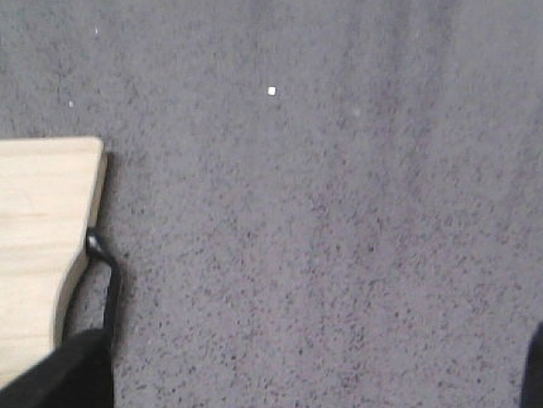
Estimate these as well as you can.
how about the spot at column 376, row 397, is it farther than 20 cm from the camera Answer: Yes.
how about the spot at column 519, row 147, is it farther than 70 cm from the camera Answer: No.
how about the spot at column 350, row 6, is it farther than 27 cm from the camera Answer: Yes.
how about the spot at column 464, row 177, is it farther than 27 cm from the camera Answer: Yes.
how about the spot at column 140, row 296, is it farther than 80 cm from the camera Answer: No.
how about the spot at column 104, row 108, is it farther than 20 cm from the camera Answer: Yes.
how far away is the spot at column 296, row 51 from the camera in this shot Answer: 54.4 cm.
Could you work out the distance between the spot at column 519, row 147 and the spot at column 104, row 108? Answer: 31.4 cm.
